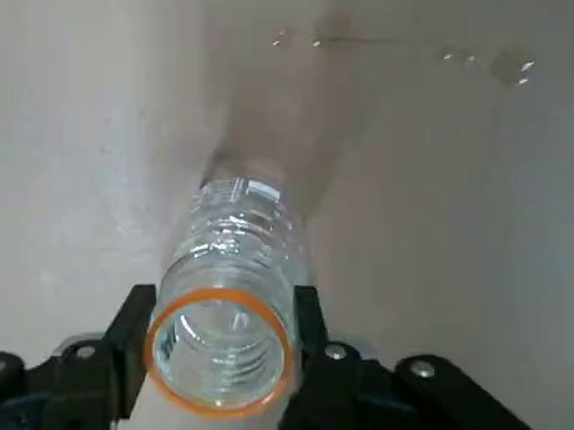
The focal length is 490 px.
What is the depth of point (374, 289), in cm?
23.9
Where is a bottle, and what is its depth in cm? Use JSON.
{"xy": [220, 345], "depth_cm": 14.3}
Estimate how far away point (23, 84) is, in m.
0.224
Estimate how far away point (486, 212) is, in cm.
22.9
